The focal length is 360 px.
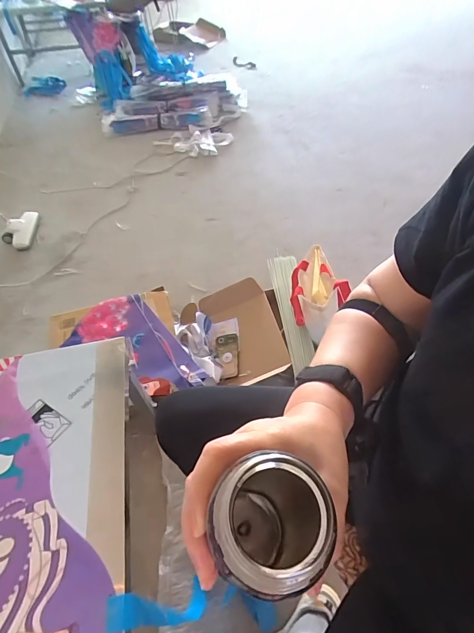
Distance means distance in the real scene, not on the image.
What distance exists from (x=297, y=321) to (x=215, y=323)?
0.978 ft

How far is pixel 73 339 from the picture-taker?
3.788ft

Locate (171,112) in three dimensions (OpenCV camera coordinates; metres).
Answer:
(-0.376, -1.170, 2.078)

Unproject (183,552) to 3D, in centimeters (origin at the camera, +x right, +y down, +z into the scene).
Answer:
(-12.9, 57.6, 89.7)

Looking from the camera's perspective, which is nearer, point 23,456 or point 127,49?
point 23,456

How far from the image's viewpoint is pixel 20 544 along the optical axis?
21.87 inches

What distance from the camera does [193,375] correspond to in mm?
1073

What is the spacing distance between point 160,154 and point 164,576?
183.7 cm

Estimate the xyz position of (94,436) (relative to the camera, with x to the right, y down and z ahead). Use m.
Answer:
(-0.256, 0.215, 0.663)

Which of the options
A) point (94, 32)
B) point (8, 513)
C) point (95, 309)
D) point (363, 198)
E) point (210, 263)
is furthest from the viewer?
point (94, 32)

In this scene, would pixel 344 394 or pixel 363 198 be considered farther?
pixel 363 198

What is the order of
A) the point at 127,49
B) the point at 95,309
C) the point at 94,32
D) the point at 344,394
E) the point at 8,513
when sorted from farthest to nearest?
the point at 127,49, the point at 94,32, the point at 95,309, the point at 8,513, the point at 344,394

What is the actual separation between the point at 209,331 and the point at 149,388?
30.6cm

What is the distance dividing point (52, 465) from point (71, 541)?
0.410ft

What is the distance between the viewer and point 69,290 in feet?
4.688

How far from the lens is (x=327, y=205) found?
1.740 m

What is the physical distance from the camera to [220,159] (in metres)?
1.918

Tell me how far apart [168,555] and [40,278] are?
1.055 meters

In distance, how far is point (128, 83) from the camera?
2.246m

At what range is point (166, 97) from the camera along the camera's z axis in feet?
7.007

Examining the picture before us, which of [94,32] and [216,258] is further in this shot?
[94,32]

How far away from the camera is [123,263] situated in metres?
1.517

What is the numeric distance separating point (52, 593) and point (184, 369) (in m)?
0.615
